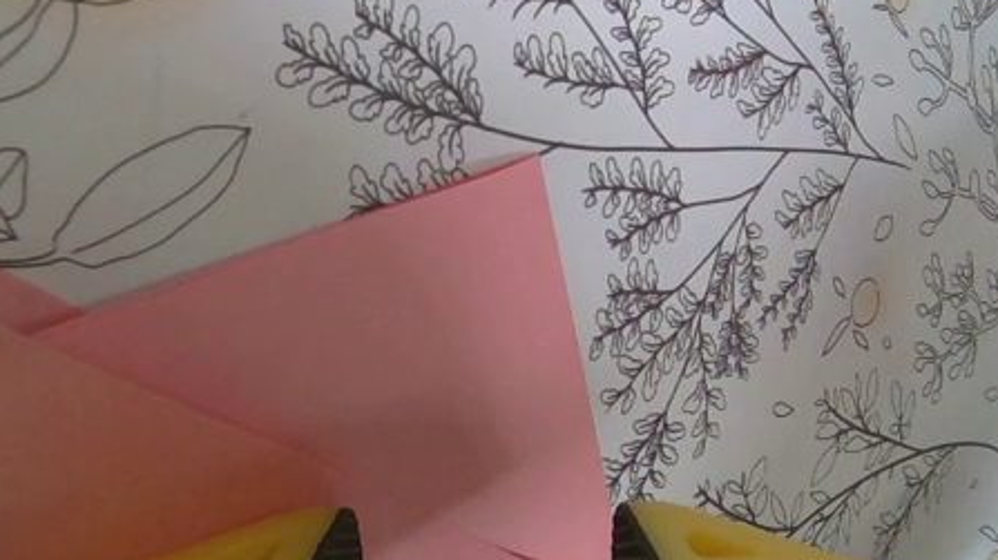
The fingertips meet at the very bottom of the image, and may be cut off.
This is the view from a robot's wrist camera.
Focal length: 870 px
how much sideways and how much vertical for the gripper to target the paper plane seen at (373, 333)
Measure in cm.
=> 1.2 to the left, 1.9 up
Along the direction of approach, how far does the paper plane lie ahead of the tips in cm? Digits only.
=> 1.1
